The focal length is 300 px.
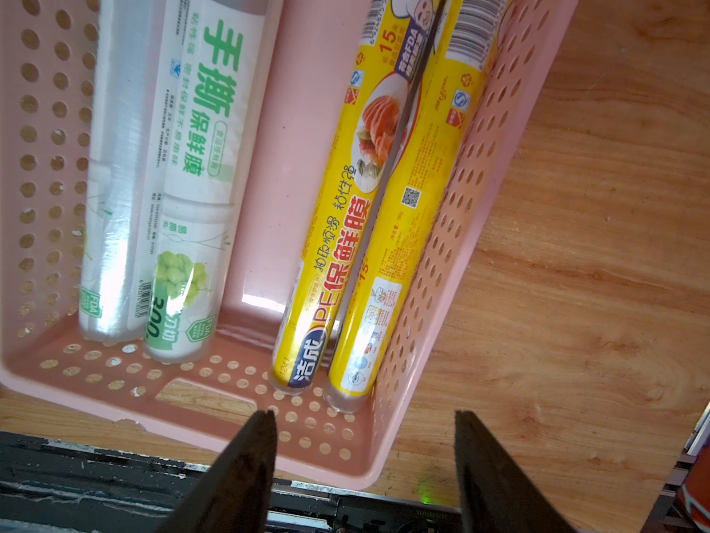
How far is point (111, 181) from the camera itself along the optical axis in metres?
0.20

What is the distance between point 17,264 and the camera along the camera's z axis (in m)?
0.19

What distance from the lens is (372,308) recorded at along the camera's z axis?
0.22 meters

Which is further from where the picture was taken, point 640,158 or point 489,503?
point 640,158

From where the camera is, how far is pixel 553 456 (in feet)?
0.95

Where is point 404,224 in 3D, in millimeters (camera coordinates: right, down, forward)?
(33, -26, 199)

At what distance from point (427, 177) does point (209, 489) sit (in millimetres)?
175

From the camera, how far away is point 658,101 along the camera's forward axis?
202 millimetres

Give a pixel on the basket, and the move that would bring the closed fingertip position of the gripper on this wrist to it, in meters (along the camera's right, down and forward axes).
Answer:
(36, 185), offset (-0.193, -0.094, 0.090)

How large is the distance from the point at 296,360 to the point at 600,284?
10.17 inches

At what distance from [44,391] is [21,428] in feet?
0.66

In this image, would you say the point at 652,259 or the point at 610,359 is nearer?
the point at 652,259

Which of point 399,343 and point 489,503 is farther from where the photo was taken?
point 399,343

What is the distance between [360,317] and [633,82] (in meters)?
0.25

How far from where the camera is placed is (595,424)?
0.911ft

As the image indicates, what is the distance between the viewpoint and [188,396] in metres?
0.22

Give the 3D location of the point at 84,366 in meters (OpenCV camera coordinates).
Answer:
(-0.185, 0.064, 0.218)

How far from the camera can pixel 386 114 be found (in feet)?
0.60
